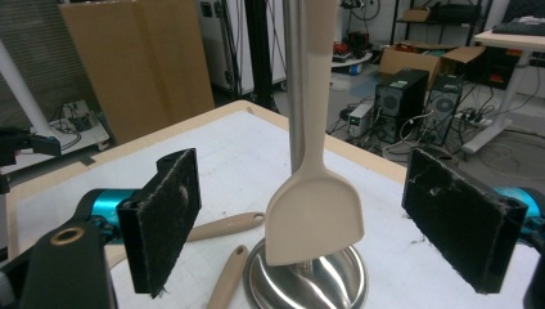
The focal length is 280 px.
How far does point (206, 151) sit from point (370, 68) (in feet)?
9.110

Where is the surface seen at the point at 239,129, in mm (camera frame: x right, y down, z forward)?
(-79, -58, 667)

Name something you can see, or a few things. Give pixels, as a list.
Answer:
- hanging spatula (314, 215)

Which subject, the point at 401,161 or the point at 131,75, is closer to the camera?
the point at 401,161

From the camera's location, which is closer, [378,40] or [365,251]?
[365,251]

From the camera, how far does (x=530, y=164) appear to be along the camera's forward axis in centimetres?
145.4

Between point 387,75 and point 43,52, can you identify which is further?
point 387,75

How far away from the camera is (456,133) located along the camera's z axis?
68.45 inches

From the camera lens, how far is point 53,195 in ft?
1.673

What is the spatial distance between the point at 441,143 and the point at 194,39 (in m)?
1.693

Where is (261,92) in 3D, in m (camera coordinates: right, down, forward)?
(-0.063, -0.342, 1.555)

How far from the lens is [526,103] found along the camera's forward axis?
6.566 feet

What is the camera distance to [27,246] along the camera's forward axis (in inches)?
16.18

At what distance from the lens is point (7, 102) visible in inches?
80.35

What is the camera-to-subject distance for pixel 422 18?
256.6 cm

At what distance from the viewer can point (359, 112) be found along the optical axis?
1.761 meters

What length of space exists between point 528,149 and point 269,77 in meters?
1.504

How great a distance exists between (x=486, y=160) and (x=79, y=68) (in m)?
2.860
